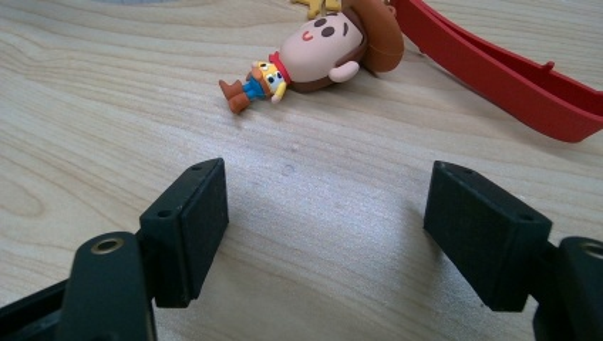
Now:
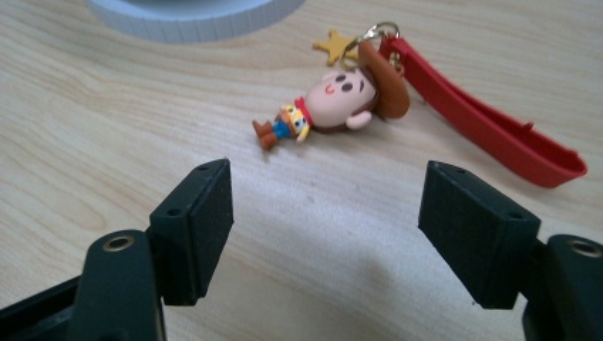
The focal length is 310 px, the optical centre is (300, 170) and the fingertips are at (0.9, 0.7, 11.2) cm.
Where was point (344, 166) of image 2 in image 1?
[330, 129]
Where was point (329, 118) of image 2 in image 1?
[308, 71]
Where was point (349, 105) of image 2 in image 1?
[331, 54]
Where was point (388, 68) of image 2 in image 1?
[378, 6]
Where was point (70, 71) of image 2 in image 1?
[8, 39]
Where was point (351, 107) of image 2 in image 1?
[334, 56]
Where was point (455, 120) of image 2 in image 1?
[459, 70]
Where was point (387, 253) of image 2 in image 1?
[384, 226]
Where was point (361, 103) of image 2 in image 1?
[346, 50]
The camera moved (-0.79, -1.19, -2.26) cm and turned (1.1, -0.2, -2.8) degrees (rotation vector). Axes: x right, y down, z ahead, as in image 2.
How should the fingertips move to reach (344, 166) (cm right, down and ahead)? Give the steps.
Match in image 1: (330, 129)
Lens distortion: small
Without the rotation = (330, 129) rotated by (-1.1, 0.2, 2.8) degrees = (333, 137)
Parallax in y = 137 − 166 = -29 px
Pixels from centre = 137 − 170 = -33 px
Depth = (focal length × move down − pixels from centre × move ahead) ÷ parallax = (310 × (-1.19) − (-33) × (-2.26)) ÷ (-29) = (-368.9 − 74.58) ÷ (-29) = -443.48 ÷ (-29) = 15.3 cm
Right of the camera = (x − centre x) × depth ÷ focal length = (344 − 300) × 15.3 ÷ 310 = 2.2 cm
Down from the camera = (y − centre y) × depth ÷ focal length = (166 − 170) × 15.3 ÷ 310 = -0.2 cm
From the fingertips = (right, down, depth) − fingertips = (2.2, -0.2, 15.3) − (0.9, 0.7, 11.2) = (1.3, -0.9, 4.1) cm
Between the fingers? no
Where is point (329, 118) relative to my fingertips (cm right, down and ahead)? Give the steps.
Match in image 1: (308, 71)
Lens distortion: small
Without the rotation = (308, 71) rotated by (-1.1, 0.2, 2.8) degrees = (314, 78)
Parallax in y = 78 − 118 = -40 px
Pixels from centre = 78 − 170 = -92 px
Depth = (focal length × move down − pixels from centre × move ahead) ÷ parallax = (310 × (-1.19) − (-92) × (-2.26)) ÷ (-40) = (-368.9 − 207.92) ÷ (-40) = -576.82 ÷ (-40) = 14.4 cm
Right of the camera = (x − centre x) × depth ÷ focal length = (329 − 300) × 14.4 ÷ 310 = 1.3 cm
Down from the camera = (y − centre y) × depth ÷ focal length = (118 − 170) × 14.4 ÷ 310 = -2.4 cm
From the fingertips = (right, down, depth) − fingertips = (1.3, -2.4, 14.4) − (0.9, 0.7, 11.2) = (0.4, -3.1, 3.2) cm
Between the fingers? no
